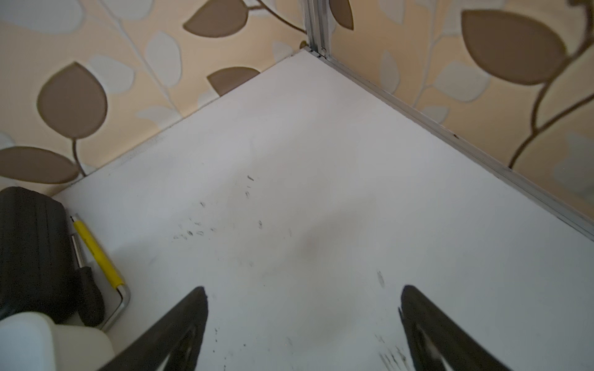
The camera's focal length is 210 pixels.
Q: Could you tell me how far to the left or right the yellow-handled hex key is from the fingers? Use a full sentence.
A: Taken left-right from the claw, the yellow-handled hex key is located 22 centimeters left.
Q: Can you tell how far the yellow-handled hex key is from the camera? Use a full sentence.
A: The camera's distance to the yellow-handled hex key comes out to 24 centimeters.
